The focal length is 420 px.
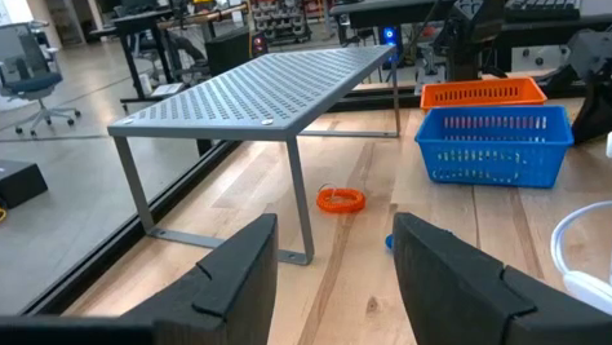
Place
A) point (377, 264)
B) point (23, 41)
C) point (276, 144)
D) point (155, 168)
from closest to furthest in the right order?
point (377, 264) → point (276, 144) → point (155, 168) → point (23, 41)

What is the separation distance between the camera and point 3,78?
359.2 cm

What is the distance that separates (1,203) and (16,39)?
69.91 inches

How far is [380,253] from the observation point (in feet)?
1.274

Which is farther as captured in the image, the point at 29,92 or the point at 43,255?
the point at 29,92

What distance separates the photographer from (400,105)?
74.3 centimetres

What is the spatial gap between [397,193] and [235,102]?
8.16 inches

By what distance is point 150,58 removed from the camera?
164.40 inches

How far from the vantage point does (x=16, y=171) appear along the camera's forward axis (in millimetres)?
2748

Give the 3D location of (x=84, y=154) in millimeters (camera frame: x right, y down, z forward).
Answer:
(-1852, -152, 3443)

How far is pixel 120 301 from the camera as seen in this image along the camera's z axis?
382mm

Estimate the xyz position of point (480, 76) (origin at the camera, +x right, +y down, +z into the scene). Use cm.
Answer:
(31.6, -17.3, 75.1)

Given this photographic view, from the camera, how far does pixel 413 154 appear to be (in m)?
0.564

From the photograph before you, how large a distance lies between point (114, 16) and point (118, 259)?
388.1 cm

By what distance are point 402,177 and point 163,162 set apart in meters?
2.753

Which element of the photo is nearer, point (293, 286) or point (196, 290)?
point (196, 290)

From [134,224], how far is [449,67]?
54.1 centimetres

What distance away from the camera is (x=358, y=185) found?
0.511 m

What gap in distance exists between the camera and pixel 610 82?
16.78 inches

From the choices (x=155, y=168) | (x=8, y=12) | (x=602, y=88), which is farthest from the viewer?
(x=8, y=12)

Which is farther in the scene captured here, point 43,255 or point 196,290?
point 43,255

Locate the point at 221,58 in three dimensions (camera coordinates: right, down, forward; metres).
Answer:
(-0.795, -1.067, 3.869)

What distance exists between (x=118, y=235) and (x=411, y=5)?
903mm
